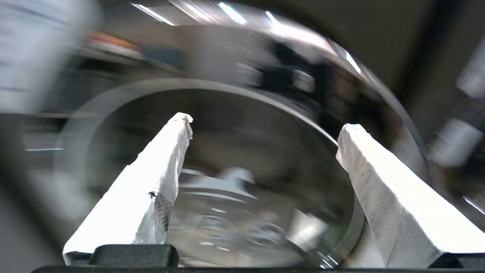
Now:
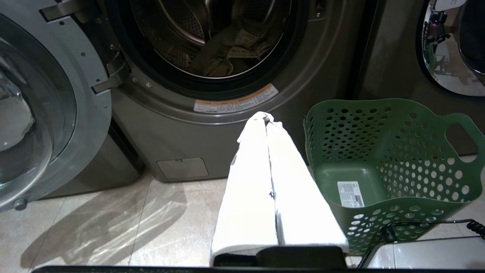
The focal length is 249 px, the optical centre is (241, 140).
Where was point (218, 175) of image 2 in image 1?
out of view
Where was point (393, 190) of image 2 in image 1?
out of view
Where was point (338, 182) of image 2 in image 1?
out of view
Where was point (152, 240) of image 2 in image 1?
out of view
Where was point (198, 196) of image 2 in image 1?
out of view
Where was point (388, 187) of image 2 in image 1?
out of view
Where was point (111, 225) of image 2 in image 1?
out of view
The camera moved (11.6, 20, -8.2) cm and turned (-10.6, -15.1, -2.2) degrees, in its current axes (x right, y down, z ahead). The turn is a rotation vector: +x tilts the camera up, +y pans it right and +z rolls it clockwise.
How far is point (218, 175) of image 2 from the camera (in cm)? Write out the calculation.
Match in image 1: out of view, so can't triangulate
Depth: about 88.8 cm
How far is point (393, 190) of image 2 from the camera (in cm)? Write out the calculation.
Match in image 1: out of view, so can't triangulate
Depth: about 74.6 cm
